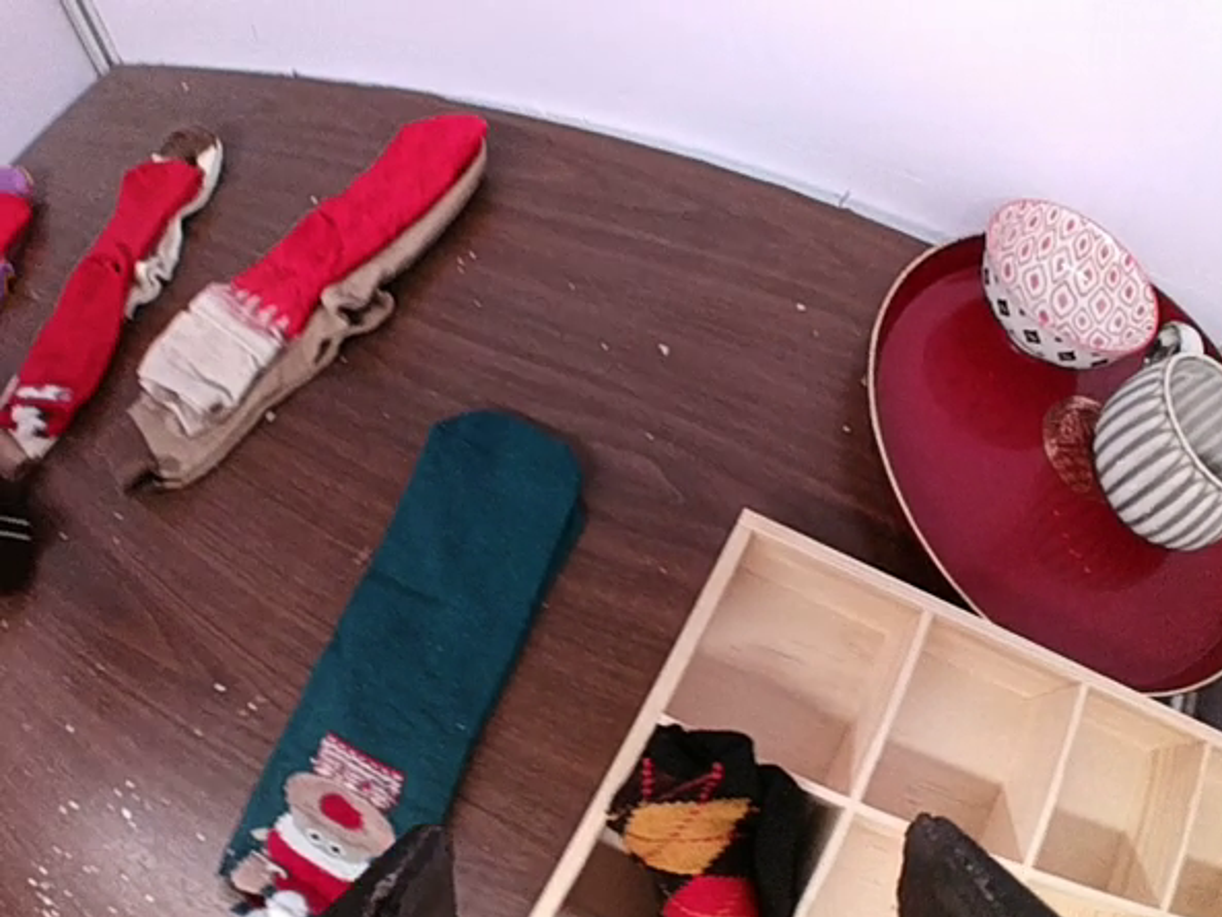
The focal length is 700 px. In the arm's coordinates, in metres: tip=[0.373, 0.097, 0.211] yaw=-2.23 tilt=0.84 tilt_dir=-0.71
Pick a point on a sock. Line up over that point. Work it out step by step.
Sock: at (367, 761)
Where the gripper would land: (654, 826)
Offset right in the picture ≈ -0.122 m
Offset up in the picture ≈ 0.019 m
Picture right, in the arm's axes = (cos(yaw), sin(yaw)) = (cos(-2.23), sin(-2.23)) = (-0.612, -0.790)
Picture up, in the arm's axes = (-sin(yaw), cos(yaw)) = (0.790, -0.612)
Move = offset right × picture right + offset up × picture up = -0.122 × (-0.612, -0.790) + 0.019 × (0.790, -0.612) = (0.090, 0.085) m
Goal = tip + move = (0.373, 0.097) + (0.090, 0.085) = (0.463, 0.182) m
Distance to move = √(0.090² + 0.085²) = 0.124 m
Already lined up (within 0.02 m)? 0.124 ≥ 0.02, so no
